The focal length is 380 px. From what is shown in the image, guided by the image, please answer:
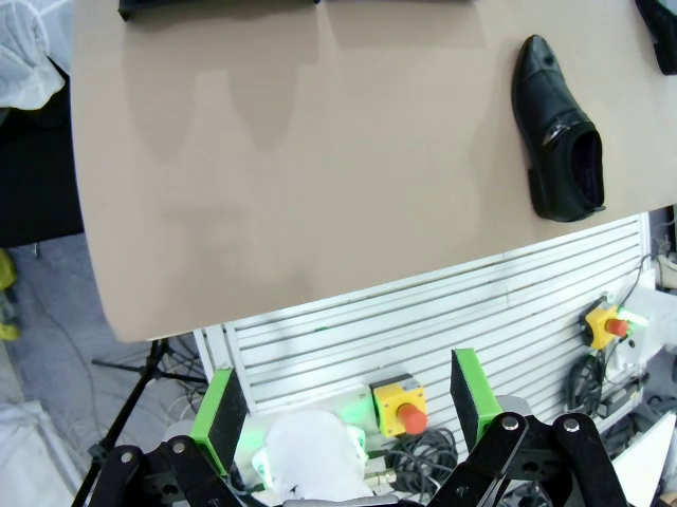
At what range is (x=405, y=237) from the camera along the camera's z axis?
1.459ft

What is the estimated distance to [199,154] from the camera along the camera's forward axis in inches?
14.78

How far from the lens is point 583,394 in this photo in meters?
0.717

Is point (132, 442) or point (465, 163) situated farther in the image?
point (132, 442)

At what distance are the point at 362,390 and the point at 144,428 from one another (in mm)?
1116

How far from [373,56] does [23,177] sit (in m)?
0.889

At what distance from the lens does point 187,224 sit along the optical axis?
0.380 meters

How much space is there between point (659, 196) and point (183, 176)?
0.848m

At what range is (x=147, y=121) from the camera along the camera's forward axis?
1.166ft

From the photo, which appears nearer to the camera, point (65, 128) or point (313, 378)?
point (313, 378)

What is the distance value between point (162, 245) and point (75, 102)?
19.7 cm

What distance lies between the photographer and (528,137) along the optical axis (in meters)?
0.459

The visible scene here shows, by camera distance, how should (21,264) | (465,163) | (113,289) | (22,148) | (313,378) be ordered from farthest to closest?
(21,264) → (22,148) → (313,378) → (465,163) → (113,289)

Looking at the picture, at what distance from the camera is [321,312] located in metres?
0.574

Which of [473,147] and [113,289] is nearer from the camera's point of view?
[113,289]

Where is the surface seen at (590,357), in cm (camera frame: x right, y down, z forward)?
(55.7, 22.1, 72.2)

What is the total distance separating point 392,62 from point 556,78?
0.231m

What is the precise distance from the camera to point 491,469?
0.260 ft

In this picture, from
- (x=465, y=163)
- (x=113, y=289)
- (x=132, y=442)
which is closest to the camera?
(x=113, y=289)

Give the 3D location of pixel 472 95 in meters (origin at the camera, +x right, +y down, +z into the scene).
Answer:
(0.168, -0.214, 0.450)

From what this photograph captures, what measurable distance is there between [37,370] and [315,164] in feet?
4.731

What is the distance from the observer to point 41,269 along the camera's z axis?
3.547 feet

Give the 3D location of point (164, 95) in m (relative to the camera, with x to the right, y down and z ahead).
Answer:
(-0.193, -0.177, 0.357)
